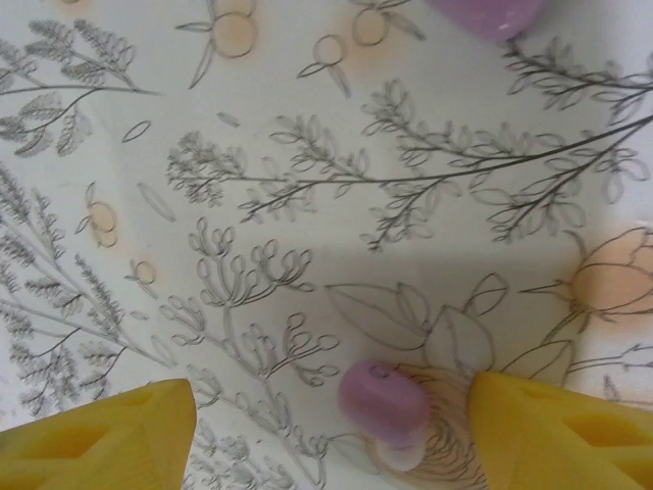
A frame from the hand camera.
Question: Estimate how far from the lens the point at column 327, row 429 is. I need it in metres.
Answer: Its depth is about 0.110 meters.

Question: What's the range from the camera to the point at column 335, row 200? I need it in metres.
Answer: Approximately 0.089 meters.

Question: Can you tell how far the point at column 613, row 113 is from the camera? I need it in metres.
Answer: Maybe 0.067 meters.

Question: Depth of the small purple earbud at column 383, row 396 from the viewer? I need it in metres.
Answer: Around 0.092 meters.

